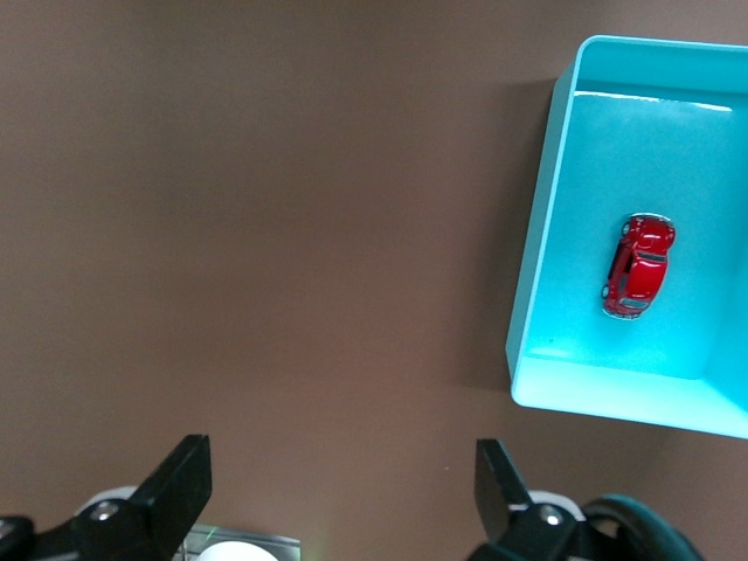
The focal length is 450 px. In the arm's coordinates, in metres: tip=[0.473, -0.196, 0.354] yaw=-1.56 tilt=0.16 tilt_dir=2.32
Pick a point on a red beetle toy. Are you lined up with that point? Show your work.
Red beetle toy: at (639, 262)
Spot straight below the gripper: (400, 266)
Error right in the image ≈ 0.239 m
Error up in the image ≈ 0.012 m
Image right, in the arm's axes = (cos(yaw), sin(yaw)) = (cos(-1.56), sin(-1.56)) = (0.011, -1.000)
Image up, in the arm's axes = (-sin(yaw), cos(yaw)) = (1.000, 0.011)
Move = error right * image right + error up * image up = 0.239 * (0.011, -1.000) + 0.012 * (1.000, 0.011) = (0.015, -0.239) m
New position = tip + move = (0.473, -0.196) + (0.015, -0.239) = (0.488, -0.435) m
Distance to move = sqrt(0.015^2 + (-0.239)^2) = 0.239 m
Lined up (within 0.02 m)? 0.239 >= 0.02, so no
